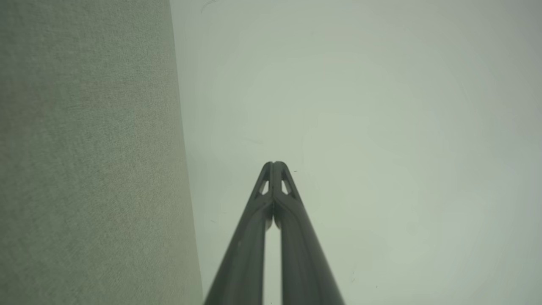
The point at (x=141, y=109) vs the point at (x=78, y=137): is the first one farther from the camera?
Yes

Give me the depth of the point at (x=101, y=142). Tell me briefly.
Approximately 13.8cm.

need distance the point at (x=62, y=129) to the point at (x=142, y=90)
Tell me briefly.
Close to 8.9cm.

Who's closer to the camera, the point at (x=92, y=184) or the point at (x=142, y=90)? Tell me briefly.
The closer one is the point at (x=92, y=184).

